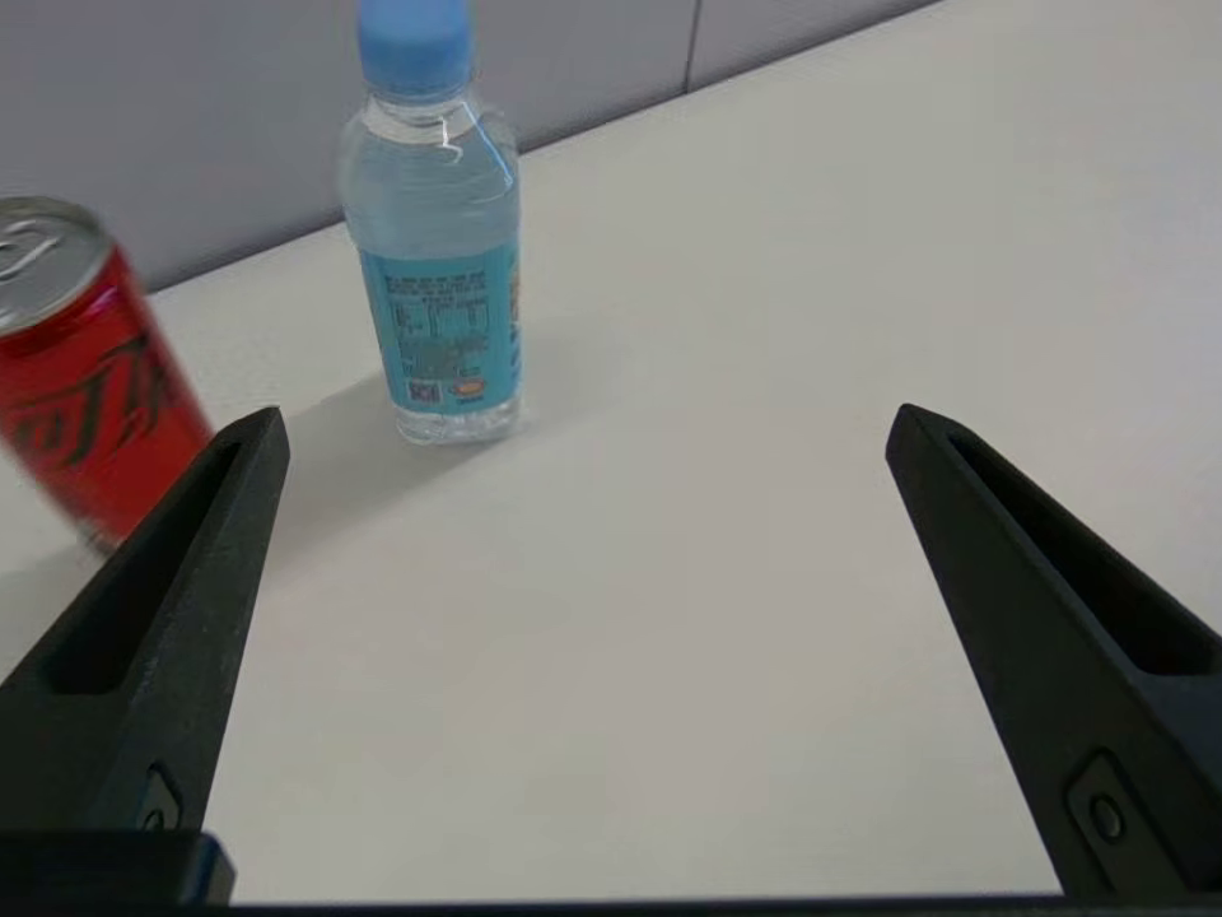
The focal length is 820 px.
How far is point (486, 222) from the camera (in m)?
0.270
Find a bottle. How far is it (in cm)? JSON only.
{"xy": [430, 148], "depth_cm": 25.1}
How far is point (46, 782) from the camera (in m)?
0.065
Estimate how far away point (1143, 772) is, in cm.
7.1
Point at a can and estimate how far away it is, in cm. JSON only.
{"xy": [18, 301], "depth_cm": 20.7}
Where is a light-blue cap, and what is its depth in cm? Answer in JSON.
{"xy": [407, 40], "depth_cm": 23.2}
